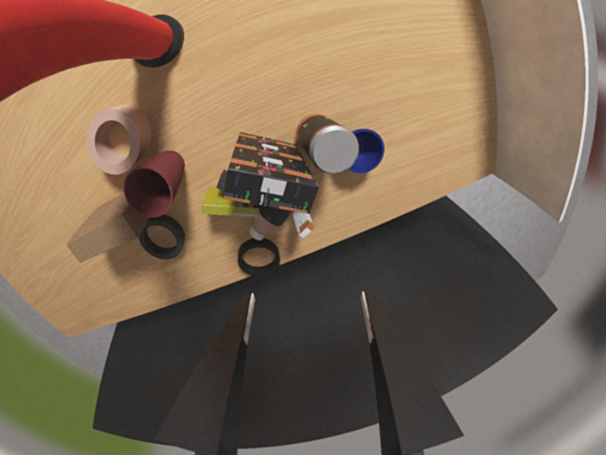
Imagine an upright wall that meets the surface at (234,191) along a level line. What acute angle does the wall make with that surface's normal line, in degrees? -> 0°
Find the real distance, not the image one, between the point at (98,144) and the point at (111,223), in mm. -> 147mm
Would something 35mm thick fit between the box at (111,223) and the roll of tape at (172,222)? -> no
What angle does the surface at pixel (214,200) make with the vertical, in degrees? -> 0°
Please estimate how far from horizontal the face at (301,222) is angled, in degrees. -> 90°
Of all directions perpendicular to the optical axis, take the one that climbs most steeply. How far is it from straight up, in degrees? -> 54°
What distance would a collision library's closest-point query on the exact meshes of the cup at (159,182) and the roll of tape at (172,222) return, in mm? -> 75mm
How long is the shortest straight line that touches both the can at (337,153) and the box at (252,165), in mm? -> 7mm
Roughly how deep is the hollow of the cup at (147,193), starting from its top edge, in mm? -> 105mm
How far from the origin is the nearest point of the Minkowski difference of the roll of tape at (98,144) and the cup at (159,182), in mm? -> 17mm
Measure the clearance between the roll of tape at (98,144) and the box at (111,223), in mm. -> 41mm
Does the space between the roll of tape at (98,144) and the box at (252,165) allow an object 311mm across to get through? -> no
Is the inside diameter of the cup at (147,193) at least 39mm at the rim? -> yes
